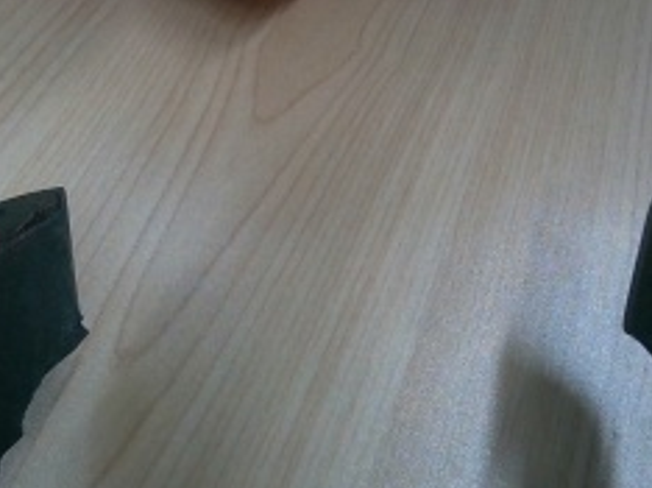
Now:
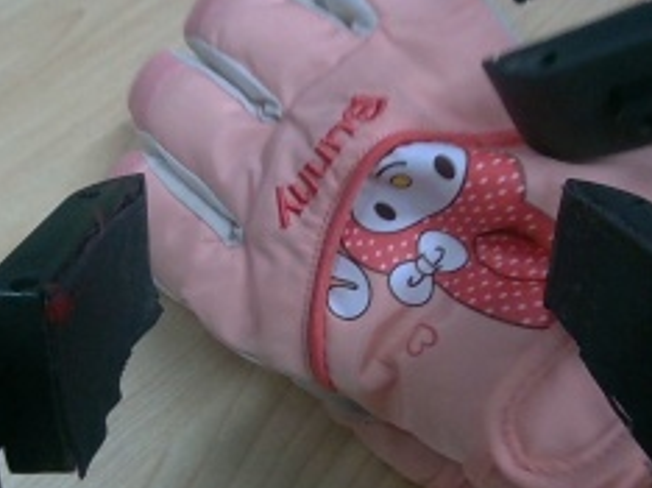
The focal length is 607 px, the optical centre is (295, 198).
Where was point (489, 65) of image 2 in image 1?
moved
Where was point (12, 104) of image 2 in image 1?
out of view
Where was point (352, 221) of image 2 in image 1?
out of view
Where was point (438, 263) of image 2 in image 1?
out of view
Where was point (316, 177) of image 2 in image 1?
out of view
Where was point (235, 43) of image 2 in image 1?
out of view
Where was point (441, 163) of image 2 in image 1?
out of view
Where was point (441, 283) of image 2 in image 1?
out of view
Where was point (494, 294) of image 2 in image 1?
out of view
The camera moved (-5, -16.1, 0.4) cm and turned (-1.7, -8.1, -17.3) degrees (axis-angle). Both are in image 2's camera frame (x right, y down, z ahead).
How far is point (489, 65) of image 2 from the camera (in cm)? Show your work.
Same point in image 1: it moved, so can't triangulate
Depth ~ 10.2 cm
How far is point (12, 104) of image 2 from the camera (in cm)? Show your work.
Same point in image 1: out of view, so can't triangulate
Depth ~ 22.7 cm
